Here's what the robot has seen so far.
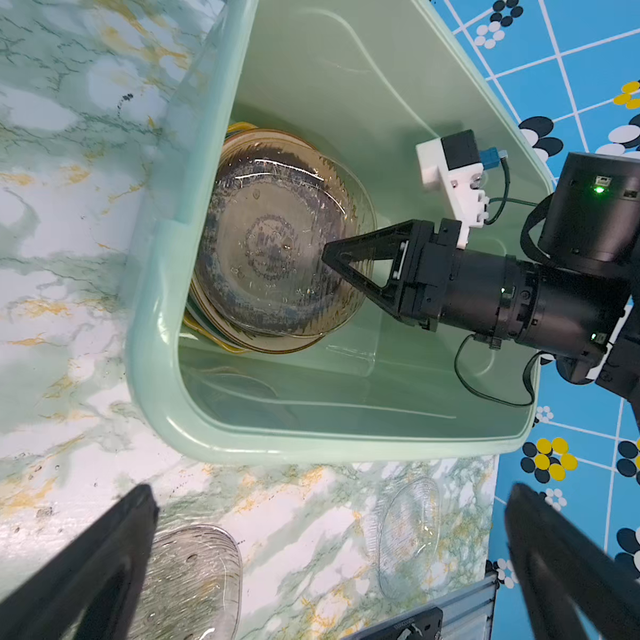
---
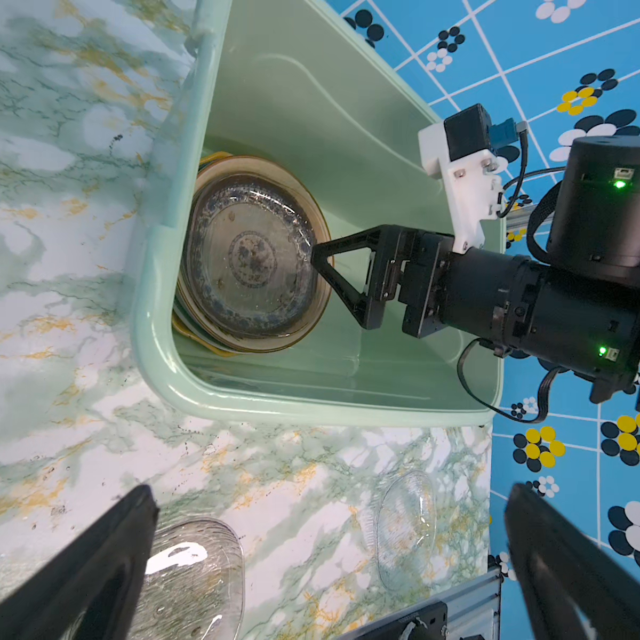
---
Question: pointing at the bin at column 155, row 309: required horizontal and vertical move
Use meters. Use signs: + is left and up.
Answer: +0.074, +0.014

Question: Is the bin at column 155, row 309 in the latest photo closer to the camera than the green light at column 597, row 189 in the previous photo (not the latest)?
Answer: yes

